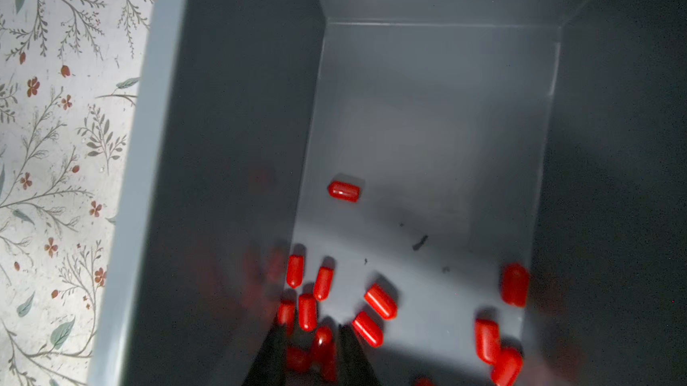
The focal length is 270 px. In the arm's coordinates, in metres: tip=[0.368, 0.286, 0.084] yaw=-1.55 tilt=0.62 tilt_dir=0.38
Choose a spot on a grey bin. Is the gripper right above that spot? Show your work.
Grey bin: pixel (495, 84)
Spot straight below the gripper: (342, 293)
Offset right in the picture ≈ 0.084 m
Offset up in the picture ≈ 0.109 m
Picture right, in the arm's axes = (cos(yaw), sin(yaw)) = (cos(-1.55), sin(-1.55)) = (0.021, -1.000)
Picture up, in the arm's axes = (-sin(yaw), cos(yaw)) = (1.000, 0.021)
Move = offset right * picture right + offset up * picture up = 0.084 * (0.021, -1.000) + 0.109 * (1.000, 0.021) = (0.111, -0.082) m
New position = tip + move = (0.368, 0.286) + (0.111, -0.082) = (0.479, 0.204) m
Distance to move = sqrt(0.111^2 + (-0.082)^2) = 0.138 m
Lined up (within 0.02 m)? 0.138 >= 0.02, so no
